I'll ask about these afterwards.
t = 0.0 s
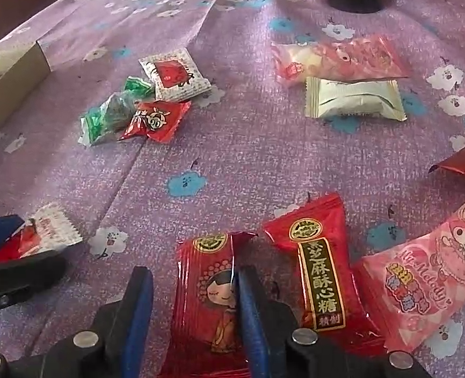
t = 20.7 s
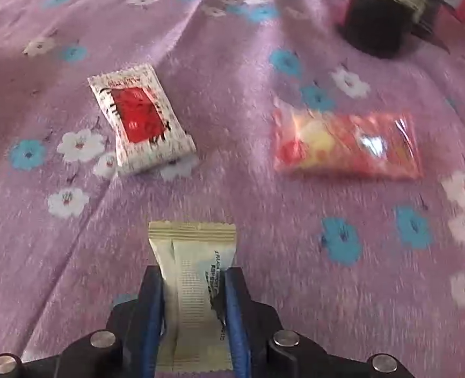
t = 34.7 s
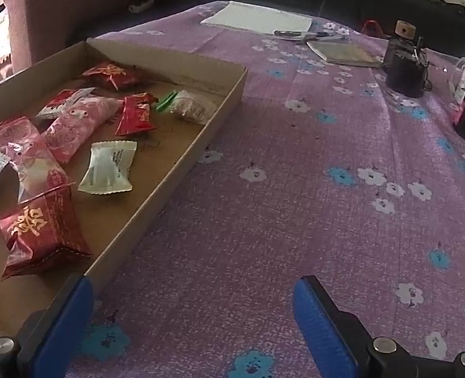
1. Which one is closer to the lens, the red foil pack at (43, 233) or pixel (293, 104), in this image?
red foil pack at (43, 233)
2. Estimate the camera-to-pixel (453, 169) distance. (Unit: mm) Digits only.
285
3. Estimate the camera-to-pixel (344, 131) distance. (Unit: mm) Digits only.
311
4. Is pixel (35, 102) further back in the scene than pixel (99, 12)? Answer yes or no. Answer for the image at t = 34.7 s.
No
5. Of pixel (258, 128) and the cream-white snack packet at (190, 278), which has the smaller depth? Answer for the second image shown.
cream-white snack packet at (190, 278)
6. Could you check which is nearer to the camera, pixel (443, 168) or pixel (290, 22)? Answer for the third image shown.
pixel (443, 168)
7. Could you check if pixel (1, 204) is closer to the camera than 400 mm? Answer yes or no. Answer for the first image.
Yes
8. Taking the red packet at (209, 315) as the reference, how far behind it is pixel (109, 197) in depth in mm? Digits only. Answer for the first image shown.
60
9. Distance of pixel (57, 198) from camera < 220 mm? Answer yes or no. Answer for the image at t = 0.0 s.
Yes
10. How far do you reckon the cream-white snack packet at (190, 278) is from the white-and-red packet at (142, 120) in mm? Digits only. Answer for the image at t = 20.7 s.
84
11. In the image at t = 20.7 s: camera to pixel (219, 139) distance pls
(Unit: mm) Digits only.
169
